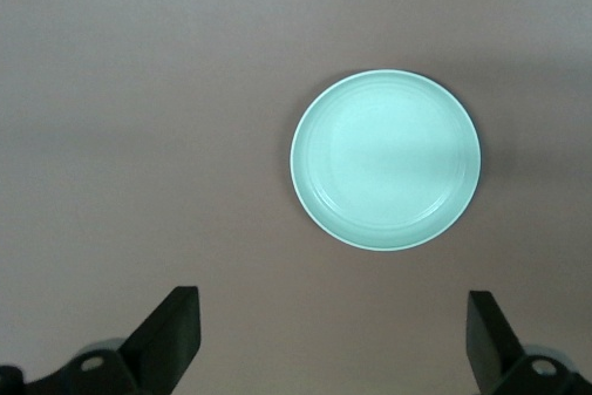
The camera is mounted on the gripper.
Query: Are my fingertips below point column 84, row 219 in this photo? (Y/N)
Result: Y.
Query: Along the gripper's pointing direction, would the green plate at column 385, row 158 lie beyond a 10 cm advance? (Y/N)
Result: Y
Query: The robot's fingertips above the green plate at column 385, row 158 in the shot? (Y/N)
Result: N.
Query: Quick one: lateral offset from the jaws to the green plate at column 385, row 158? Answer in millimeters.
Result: That's 33 mm to the right.
